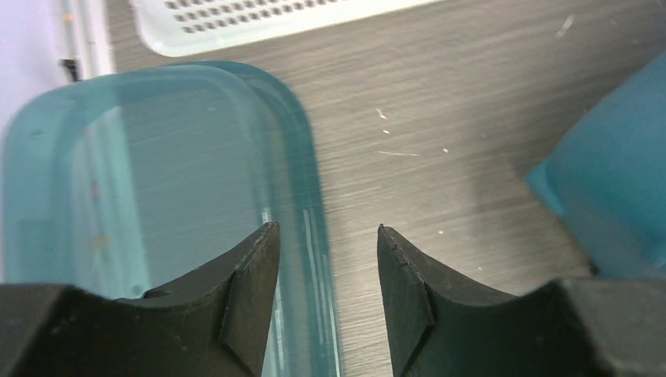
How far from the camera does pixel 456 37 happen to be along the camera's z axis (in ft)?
1.024

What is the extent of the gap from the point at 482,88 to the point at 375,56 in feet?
0.334

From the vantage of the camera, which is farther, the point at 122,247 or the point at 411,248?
the point at 122,247

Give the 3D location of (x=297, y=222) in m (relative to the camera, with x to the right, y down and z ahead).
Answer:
(-0.032, 0.029, 0.306)

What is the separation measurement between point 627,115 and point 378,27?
21.4 centimetres

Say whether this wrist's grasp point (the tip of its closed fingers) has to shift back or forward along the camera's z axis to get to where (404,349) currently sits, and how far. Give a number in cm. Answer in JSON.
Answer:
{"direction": "back", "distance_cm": 5.6}

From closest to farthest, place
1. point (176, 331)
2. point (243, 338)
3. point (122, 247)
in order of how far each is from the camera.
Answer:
point (176, 331), point (243, 338), point (122, 247)

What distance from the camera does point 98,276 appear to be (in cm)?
31.5

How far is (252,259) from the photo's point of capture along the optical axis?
100 millimetres

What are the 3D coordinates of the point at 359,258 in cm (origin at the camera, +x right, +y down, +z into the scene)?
(2.4, 6.0, 30.1)

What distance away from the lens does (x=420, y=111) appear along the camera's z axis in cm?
30.9

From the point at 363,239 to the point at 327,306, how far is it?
0.067 m

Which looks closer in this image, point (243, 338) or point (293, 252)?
point (243, 338)

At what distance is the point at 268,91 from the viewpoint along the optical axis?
0.314m

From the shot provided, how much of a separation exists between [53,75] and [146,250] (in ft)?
0.700

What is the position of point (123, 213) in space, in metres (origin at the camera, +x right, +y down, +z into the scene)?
(-0.198, 0.021, 0.319)

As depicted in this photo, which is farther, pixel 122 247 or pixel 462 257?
pixel 122 247

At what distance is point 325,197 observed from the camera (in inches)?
12.09

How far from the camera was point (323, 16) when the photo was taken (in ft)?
1.039

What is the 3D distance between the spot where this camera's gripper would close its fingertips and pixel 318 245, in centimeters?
15.7

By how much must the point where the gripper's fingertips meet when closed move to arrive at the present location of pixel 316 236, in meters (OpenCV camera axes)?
(-0.012, 0.023, 0.155)

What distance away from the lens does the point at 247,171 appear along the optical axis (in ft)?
1.028

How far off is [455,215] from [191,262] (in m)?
0.242

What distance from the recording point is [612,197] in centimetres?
17.9

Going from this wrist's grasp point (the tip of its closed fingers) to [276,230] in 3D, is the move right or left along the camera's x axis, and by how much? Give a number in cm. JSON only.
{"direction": "left", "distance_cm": 2.1}

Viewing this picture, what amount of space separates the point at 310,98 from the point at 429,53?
4.62 inches

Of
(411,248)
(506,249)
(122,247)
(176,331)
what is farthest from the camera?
(122,247)
